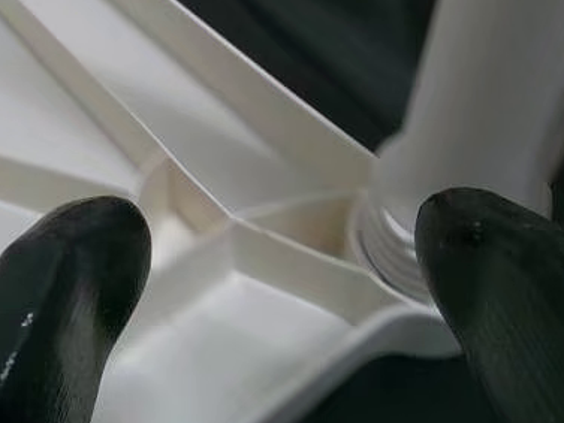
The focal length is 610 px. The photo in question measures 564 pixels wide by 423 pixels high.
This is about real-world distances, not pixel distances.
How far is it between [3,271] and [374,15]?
30.2 cm

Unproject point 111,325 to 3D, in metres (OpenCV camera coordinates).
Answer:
(-0.025, 0.017, 0.089)

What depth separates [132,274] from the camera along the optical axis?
0.093 meters

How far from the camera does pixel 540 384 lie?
0.074m

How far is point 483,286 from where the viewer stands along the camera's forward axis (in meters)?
0.088

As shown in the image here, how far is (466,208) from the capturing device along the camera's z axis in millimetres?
94

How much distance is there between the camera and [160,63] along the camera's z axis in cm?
28.5

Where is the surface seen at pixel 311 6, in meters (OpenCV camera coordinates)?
(0.017, -0.116, 0.339)

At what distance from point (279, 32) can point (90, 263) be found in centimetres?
26.6

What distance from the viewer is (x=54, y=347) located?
0.210 ft

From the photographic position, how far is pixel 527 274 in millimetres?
77

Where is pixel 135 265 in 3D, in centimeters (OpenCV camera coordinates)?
(-2.3, 0.8, 9.4)

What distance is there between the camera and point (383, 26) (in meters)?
0.329

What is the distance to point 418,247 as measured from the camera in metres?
0.109
